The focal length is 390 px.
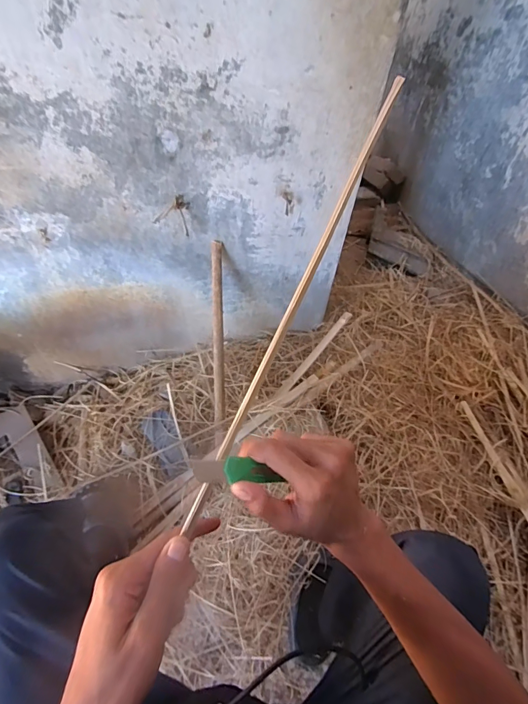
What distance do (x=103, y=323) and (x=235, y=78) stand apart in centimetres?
66.2

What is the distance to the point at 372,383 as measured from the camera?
3.668ft

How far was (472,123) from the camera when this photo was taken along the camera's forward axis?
54.60 inches

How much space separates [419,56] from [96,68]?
1.538m

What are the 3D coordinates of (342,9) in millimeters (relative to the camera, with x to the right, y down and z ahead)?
(129, -566, 639)

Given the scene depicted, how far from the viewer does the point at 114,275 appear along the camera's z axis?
92.5 cm

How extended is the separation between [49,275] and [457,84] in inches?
60.70

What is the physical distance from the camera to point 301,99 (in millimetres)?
729

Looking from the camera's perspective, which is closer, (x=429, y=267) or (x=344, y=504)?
(x=344, y=504)

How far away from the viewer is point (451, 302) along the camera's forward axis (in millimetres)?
1388

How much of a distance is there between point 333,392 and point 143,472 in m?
0.535

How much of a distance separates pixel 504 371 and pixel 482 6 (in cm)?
121.4

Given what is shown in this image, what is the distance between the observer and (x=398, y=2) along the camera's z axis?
0.646m

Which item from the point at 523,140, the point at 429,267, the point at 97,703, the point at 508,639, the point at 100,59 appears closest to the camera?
the point at 97,703

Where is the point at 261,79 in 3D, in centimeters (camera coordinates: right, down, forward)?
(-0.4, -48.2, 68.5)

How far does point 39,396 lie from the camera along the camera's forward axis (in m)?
1.109

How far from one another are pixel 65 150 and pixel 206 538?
33.42 inches

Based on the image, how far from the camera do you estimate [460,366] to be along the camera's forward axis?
1135 millimetres

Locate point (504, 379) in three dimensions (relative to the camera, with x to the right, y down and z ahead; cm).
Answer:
(68.1, 7.6, 111.1)

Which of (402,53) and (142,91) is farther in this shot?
(402,53)

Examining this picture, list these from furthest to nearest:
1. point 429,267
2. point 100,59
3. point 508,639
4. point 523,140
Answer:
point 429,267 → point 523,140 → point 508,639 → point 100,59

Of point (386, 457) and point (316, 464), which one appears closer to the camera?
point (316, 464)

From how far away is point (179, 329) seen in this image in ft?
3.713
